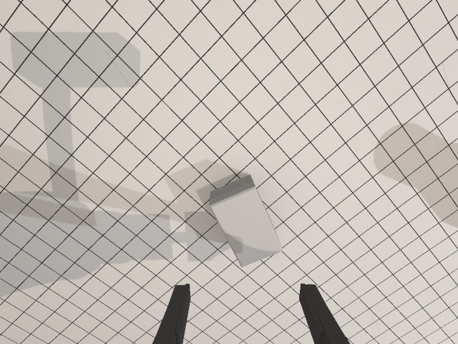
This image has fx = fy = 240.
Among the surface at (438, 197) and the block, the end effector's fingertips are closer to the block.
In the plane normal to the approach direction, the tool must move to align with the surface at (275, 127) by 2.2 cm to the right and 8.8 cm up.
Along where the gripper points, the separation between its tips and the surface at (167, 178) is 5.0 cm.
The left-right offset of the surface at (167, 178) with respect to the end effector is 5.3 cm to the left.
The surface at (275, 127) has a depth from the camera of 16.3 cm.
